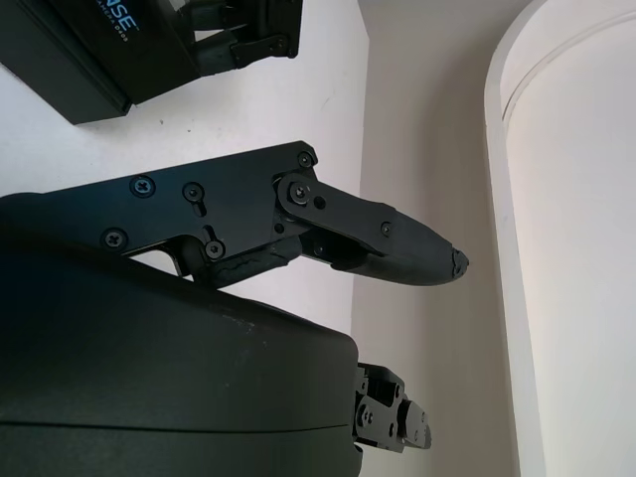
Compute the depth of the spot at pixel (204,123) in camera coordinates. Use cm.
around 30.4 centimetres
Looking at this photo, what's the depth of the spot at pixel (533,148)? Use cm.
around 76.6 centimetres
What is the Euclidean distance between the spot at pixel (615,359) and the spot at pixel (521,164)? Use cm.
around 37.8 centimetres
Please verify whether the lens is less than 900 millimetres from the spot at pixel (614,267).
yes
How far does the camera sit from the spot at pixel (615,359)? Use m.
around 0.611 metres
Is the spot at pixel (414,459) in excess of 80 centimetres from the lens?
no
